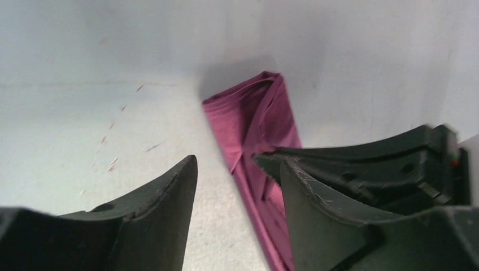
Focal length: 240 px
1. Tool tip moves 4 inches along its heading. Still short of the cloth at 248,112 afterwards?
no
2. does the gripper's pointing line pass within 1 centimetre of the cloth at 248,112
no
